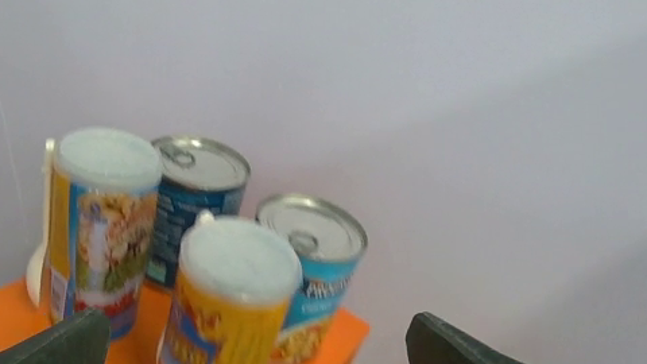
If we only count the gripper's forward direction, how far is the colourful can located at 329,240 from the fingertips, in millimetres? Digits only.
171
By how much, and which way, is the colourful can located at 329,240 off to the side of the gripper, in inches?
2.0 right
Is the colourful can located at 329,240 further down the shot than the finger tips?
no
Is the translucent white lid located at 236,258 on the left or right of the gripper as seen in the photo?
left
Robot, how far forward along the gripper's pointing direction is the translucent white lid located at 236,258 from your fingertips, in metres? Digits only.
0.094
